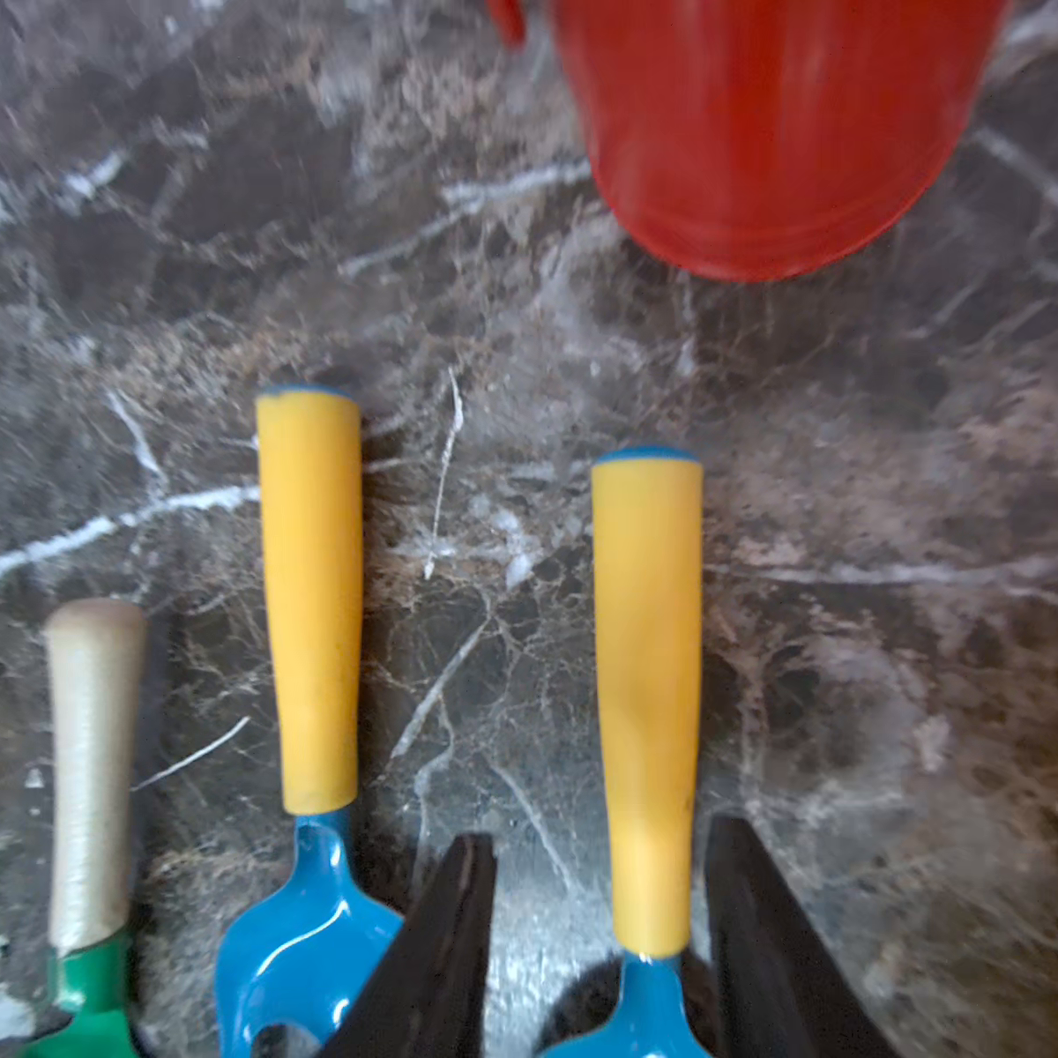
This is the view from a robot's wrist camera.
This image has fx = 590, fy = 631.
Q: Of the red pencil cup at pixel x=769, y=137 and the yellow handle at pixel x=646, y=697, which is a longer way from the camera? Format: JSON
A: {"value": "yellow handle"}
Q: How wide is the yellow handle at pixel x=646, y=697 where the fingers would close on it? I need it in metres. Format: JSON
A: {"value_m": 0.022}
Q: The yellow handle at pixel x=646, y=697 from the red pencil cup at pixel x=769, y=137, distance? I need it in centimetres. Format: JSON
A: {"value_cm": 10.1}
